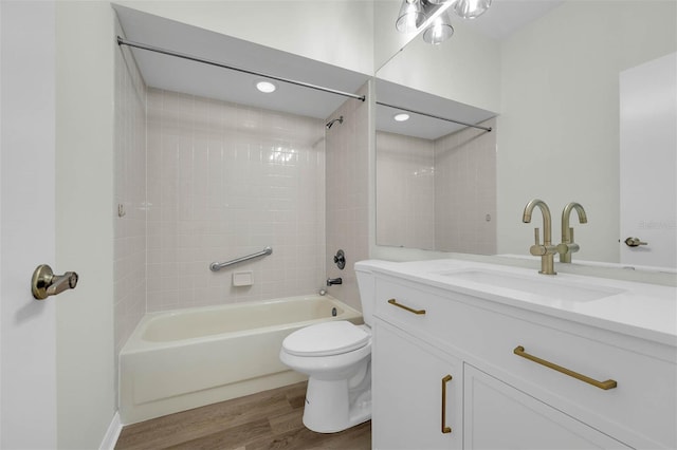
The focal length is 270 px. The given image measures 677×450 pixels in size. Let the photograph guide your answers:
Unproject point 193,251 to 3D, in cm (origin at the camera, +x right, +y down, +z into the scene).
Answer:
(-115, 21, 217)

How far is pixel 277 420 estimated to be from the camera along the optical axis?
57.5 inches

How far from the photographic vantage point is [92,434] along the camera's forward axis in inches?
43.5

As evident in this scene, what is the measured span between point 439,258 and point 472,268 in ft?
1.17

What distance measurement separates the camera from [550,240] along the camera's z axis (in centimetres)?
95

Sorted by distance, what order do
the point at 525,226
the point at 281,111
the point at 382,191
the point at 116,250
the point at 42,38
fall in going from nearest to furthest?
the point at 42,38
the point at 525,226
the point at 116,250
the point at 382,191
the point at 281,111

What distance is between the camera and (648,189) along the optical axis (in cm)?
79

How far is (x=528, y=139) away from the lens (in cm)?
109

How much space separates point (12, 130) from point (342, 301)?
2.10 metres

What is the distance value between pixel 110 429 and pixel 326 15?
2.53 m

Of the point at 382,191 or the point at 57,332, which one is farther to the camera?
the point at 382,191

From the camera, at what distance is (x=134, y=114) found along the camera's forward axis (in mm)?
1737

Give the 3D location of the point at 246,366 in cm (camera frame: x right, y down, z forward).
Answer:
(-55, 86, 167)

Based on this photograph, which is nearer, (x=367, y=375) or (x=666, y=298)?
(x=666, y=298)

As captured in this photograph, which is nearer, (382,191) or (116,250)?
(116,250)

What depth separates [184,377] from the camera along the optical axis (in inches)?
60.2

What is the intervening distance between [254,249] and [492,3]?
7.11 feet

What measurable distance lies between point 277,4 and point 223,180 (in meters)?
1.28

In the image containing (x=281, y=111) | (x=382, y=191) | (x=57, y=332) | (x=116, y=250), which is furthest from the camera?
(x=281, y=111)

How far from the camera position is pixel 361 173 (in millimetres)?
2004

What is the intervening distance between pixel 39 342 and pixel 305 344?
3.53ft

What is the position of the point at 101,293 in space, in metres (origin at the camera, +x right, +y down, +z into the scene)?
(-1.03, 0.30, 1.19)

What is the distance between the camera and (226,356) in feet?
5.32
